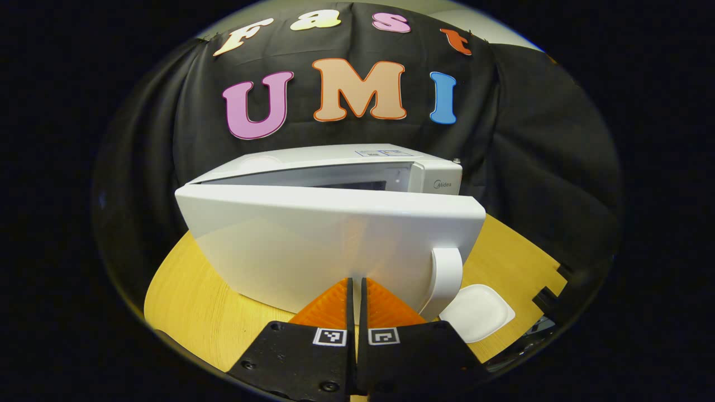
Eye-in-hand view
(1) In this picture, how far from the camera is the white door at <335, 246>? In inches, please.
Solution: about 5.3 inches
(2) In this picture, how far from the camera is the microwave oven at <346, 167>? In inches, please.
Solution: about 8.9 inches
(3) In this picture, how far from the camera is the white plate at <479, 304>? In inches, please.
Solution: about 9.1 inches
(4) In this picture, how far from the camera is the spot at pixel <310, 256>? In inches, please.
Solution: about 5.7 inches
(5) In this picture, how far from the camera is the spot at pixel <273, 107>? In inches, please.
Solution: about 21.2 inches
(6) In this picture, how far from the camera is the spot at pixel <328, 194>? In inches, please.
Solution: about 5.1 inches
